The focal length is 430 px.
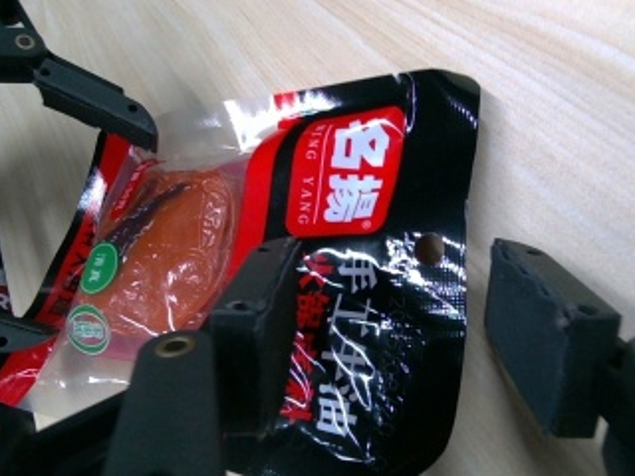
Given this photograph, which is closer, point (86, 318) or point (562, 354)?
point (562, 354)

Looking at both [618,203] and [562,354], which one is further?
[618,203]

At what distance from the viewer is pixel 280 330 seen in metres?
0.081

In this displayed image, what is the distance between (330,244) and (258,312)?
0.165 ft

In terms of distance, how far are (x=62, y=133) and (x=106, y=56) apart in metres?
0.049

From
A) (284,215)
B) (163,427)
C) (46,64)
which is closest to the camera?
(163,427)

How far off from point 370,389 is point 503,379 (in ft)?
0.107

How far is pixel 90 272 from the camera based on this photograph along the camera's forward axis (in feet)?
0.474

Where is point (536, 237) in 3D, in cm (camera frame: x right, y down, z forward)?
(5.8, 0.0, 10.9)

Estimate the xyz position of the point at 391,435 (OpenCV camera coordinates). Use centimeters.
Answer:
(1.8, 4.7, 10.0)

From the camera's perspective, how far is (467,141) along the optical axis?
117 mm

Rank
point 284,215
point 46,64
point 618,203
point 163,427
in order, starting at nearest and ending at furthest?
1. point 163,427
2. point 618,203
3. point 284,215
4. point 46,64

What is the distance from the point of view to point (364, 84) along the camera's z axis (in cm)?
12.5

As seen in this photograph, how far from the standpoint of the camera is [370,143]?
0.124m

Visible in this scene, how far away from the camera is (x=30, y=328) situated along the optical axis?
14.0 centimetres

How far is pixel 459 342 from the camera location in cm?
9.7

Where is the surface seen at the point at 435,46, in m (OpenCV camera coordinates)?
(0.040, -0.065, 0.144)

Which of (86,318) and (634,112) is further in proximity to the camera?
(86,318)

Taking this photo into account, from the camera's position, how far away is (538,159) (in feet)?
0.378

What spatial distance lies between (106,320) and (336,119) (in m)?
0.094

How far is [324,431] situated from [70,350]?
0.097 meters

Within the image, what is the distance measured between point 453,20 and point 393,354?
114 millimetres

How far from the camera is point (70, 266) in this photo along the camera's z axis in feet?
0.542
